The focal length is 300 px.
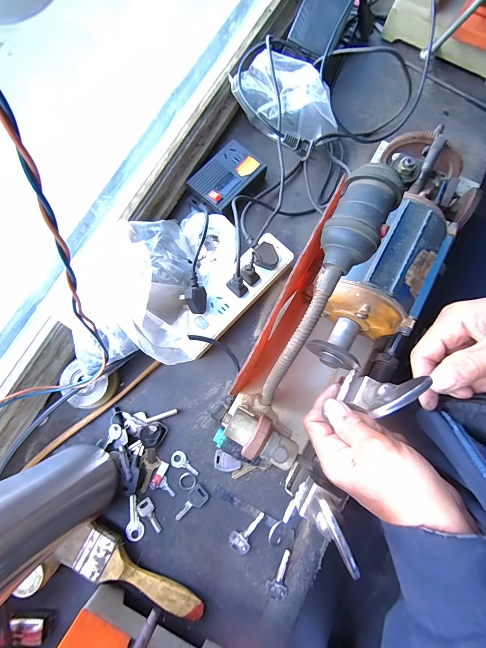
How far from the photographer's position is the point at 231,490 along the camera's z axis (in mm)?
369

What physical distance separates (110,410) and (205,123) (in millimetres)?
405

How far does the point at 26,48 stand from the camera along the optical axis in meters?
1.591

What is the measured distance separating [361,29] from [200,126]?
0.334 meters

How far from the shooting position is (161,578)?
338 millimetres

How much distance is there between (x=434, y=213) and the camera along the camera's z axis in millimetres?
273

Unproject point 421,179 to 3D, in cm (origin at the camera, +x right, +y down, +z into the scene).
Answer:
(19.3, -15.6, 32.6)

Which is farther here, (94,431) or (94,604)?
(94,431)

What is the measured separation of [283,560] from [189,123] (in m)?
0.555

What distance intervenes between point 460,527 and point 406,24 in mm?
663

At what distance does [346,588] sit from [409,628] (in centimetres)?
107.6

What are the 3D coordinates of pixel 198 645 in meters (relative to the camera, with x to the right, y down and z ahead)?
(-0.047, 0.337, 0.317)

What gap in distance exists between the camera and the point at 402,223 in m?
0.270

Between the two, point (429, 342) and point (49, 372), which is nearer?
point (429, 342)

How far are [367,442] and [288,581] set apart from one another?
23.8 centimetres

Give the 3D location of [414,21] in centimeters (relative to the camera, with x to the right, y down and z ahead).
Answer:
(26.1, -46.0, 46.1)

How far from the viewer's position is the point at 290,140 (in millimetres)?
419

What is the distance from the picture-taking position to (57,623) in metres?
0.335

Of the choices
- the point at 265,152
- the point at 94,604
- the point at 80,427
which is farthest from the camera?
the point at 265,152

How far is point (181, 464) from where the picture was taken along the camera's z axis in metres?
0.375

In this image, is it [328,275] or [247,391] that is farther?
[247,391]

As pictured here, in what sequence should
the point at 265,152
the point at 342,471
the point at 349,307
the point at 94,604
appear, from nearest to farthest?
the point at 342,471, the point at 349,307, the point at 94,604, the point at 265,152

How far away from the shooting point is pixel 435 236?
0.901 ft
